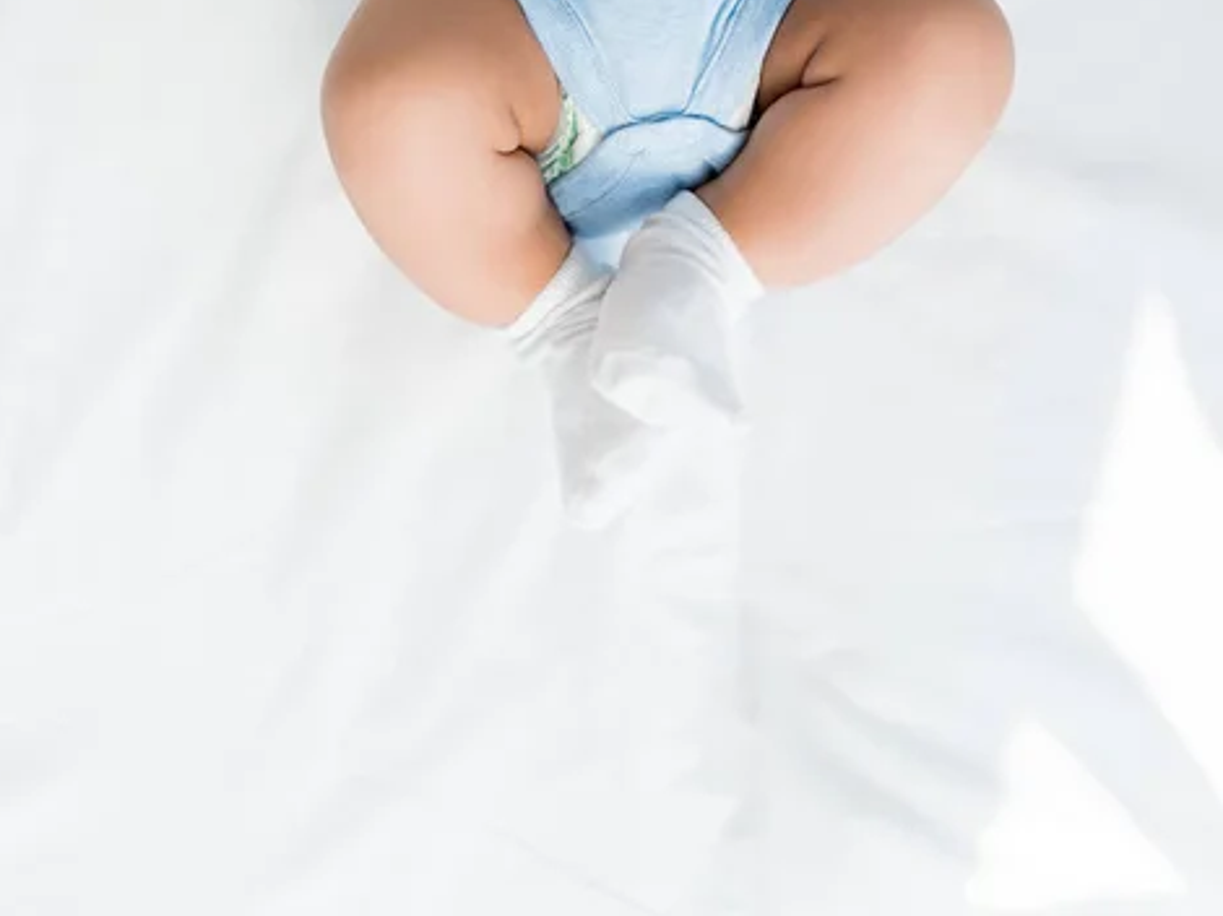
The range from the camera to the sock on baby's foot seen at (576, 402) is 893 mm.
